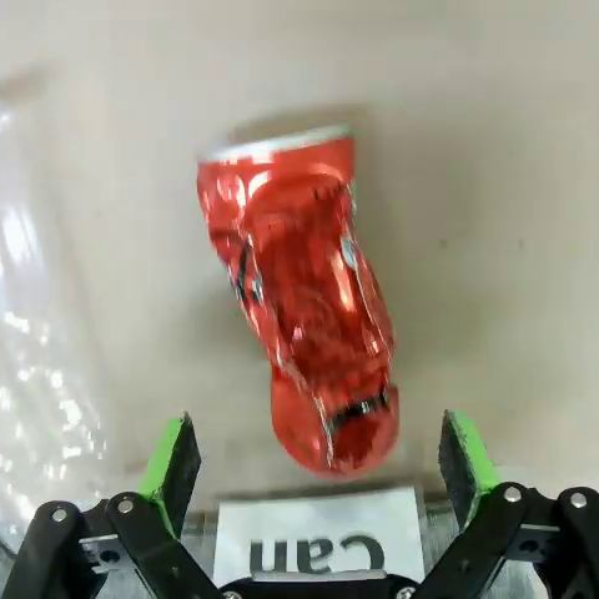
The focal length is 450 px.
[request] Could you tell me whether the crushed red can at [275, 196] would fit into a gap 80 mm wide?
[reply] Yes.
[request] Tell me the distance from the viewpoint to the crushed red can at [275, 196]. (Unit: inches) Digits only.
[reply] 4.8
